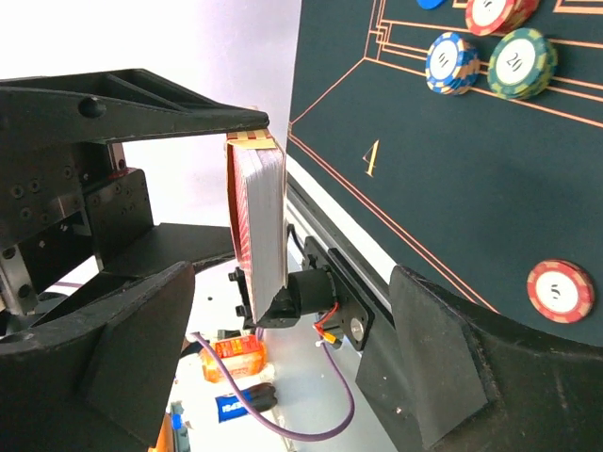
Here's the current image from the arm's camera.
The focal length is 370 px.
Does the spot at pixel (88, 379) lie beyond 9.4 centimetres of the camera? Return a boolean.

False

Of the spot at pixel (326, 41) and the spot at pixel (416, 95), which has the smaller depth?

The spot at pixel (416, 95).

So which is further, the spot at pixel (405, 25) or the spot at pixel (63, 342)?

the spot at pixel (405, 25)

